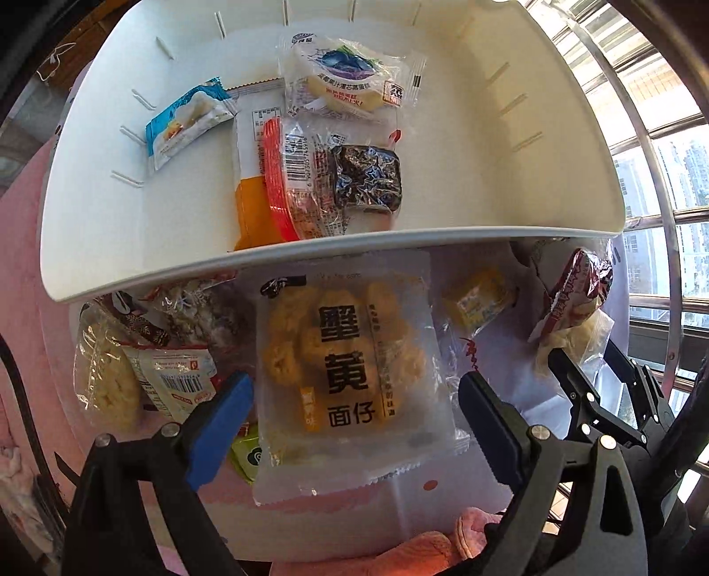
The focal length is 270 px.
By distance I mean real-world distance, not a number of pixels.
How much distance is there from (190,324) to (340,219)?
104mm

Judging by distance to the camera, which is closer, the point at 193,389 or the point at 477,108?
the point at 193,389

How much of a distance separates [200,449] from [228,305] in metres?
0.098

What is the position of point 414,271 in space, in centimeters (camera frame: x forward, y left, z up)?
(16.7, -3.9, 1.8)

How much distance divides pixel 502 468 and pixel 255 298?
0.148 m

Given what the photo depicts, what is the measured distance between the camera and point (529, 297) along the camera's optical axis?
0.600 ft

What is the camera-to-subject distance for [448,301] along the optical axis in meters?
0.169

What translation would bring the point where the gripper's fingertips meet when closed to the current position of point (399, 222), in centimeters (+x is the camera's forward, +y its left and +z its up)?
(3.6, -3.0, 8.4)

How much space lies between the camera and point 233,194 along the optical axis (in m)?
0.157

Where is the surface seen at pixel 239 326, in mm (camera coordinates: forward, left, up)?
(156, 69, -16)

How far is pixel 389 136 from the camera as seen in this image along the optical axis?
0.534 ft

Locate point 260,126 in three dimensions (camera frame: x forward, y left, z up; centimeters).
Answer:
(15.4, 6.4, 12.1)

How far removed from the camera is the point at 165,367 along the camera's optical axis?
0.121 m

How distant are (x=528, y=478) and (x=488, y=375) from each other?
0.487 feet

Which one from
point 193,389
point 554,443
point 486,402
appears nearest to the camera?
point 554,443

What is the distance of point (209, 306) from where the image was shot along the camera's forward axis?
5.27 inches

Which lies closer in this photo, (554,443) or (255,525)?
(554,443)

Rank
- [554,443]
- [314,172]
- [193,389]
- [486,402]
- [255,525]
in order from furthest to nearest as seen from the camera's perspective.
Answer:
[255,525], [314,172], [193,389], [486,402], [554,443]

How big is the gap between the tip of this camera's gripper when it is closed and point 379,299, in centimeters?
3.9

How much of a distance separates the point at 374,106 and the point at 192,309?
6.70 inches

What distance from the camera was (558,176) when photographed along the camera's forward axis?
0.423ft

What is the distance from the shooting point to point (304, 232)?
15.0 cm

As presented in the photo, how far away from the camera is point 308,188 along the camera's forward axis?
14.9cm

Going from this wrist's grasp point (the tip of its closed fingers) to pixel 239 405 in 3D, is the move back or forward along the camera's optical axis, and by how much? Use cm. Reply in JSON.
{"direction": "back", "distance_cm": 3.9}

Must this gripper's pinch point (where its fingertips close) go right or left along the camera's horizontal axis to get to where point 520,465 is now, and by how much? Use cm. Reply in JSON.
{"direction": "right", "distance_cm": 4.7}

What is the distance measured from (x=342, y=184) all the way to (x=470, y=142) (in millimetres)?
112

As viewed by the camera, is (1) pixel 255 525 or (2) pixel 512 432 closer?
(2) pixel 512 432
